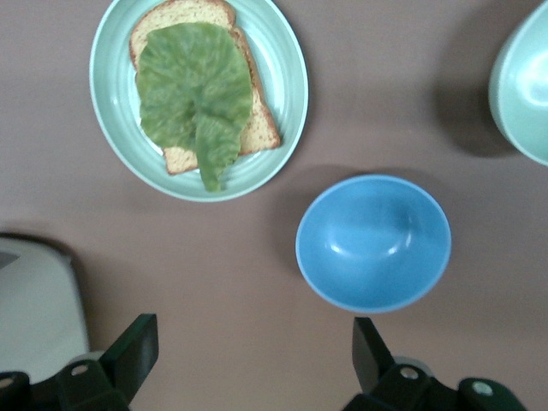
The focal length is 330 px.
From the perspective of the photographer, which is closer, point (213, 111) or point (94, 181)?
point (213, 111)

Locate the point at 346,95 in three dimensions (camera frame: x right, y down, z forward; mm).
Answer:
(65, -105, 307)

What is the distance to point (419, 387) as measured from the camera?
9.8 centimetres

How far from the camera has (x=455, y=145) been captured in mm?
312

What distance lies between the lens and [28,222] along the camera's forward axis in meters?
0.393

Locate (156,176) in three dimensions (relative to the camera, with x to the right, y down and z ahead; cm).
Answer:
(-12.1, -3.3, 33.4)

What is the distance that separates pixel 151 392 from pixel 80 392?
0.453 m

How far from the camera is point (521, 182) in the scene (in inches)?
12.45

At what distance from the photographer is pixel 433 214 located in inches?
11.37

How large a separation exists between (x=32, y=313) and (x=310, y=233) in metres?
0.292

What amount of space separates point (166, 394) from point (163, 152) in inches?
14.02

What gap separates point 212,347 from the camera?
43.0 cm

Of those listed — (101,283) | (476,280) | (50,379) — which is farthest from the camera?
(101,283)

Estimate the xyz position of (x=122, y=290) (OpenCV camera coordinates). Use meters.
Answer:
(-0.193, 0.102, 0.414)

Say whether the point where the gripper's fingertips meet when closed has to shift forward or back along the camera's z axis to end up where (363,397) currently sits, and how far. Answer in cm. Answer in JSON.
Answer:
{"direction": "back", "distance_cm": 7.8}

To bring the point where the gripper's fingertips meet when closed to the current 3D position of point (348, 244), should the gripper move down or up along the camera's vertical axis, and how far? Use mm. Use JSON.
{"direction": "up", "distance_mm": 25}

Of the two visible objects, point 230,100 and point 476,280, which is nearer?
point 230,100

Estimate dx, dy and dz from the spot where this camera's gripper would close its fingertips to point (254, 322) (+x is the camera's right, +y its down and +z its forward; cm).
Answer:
(-1.7, 7.7, 24.4)

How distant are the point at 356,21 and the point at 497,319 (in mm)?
348

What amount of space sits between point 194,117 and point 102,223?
0.182 m

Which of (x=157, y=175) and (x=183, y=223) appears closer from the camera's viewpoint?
(x=157, y=175)

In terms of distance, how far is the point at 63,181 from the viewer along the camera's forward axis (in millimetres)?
369

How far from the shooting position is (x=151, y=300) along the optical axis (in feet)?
1.361

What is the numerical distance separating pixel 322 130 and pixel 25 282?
33.7 cm

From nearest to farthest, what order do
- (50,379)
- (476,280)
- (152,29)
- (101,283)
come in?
(50,379), (152,29), (476,280), (101,283)

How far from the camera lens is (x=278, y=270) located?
1.248 feet

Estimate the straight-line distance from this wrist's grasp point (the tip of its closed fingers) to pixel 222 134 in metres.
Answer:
0.182
